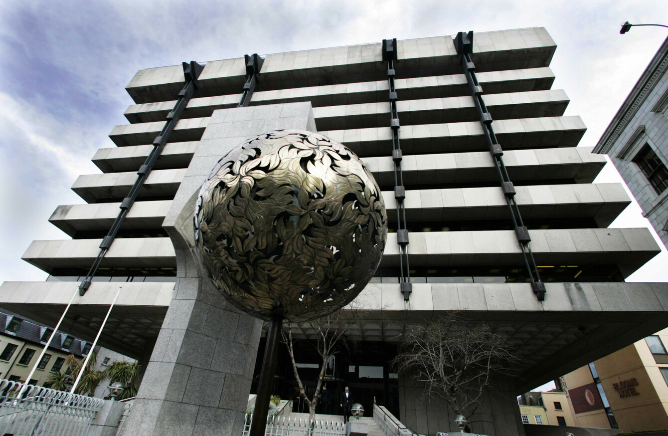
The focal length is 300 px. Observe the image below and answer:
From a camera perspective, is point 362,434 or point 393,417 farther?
point 393,417

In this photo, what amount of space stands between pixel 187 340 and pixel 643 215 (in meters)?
22.2

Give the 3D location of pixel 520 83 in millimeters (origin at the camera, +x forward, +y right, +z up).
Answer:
(24969, 15483, 11142)

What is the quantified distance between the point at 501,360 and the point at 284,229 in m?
23.4

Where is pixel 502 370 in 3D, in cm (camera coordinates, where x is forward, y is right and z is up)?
(1931, 1082, -977)

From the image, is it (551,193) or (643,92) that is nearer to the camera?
(643,92)

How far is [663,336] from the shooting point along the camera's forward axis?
25.2 meters

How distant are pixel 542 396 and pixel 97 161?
6780 centimetres

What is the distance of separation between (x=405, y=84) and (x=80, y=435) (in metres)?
27.8

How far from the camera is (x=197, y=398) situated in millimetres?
4285

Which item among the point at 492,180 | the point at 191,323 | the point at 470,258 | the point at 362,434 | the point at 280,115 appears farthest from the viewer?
the point at 492,180

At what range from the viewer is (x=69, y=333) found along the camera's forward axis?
22.7m

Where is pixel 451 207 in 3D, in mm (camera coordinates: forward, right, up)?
(19844, 7770, 674)

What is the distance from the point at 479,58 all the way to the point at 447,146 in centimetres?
967

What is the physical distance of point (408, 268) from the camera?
1698 centimetres

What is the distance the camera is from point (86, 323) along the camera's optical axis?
21438 mm

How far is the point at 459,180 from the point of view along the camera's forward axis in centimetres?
2250

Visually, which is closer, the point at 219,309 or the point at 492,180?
the point at 219,309

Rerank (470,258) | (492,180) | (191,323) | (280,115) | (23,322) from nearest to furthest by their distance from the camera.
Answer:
(191,323) < (280,115) < (470,258) < (492,180) < (23,322)

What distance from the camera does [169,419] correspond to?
4.02 metres

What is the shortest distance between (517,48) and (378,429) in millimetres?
30136

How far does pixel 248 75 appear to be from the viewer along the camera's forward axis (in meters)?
28.4

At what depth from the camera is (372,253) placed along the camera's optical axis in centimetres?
249
